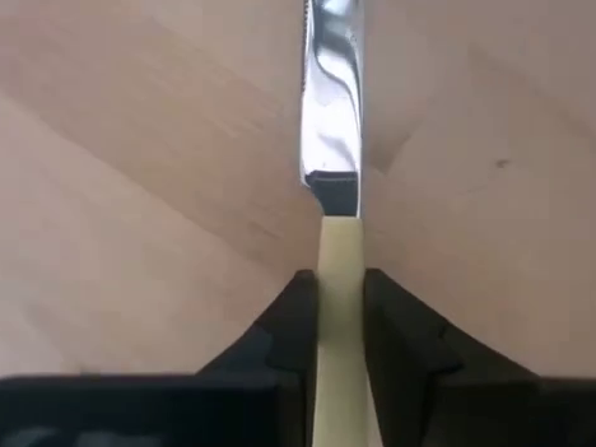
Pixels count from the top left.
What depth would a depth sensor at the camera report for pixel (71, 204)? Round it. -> 13 centimeters
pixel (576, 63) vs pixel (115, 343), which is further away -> pixel (115, 343)
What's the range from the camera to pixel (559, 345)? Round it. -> 11 centimeters
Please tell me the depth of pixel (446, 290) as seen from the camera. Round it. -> 12 centimeters
